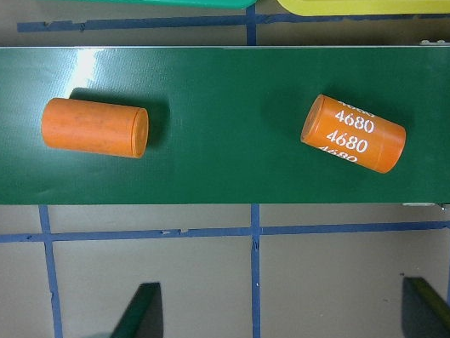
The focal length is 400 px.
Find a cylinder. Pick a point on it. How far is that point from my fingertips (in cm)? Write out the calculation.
Where the fingertips would meet: pixel (279, 289), depth ≈ 16.0 cm
Cylinder: pixel (338, 128), depth ≈ 33.8 cm
Ahead = object depth − fingertip depth = 33.8 − 16.0 = 17.8 cm
Right of the fingertips ≈ 6.3 cm
Down from the fingertips ≈ -7.3 cm
Distance = √(ahead² + right² + down²) = √(17.8² + 6.3² + (-7.3)²) = 20.2 cm
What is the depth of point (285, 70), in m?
0.361
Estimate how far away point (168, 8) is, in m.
0.417
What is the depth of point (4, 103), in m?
0.369
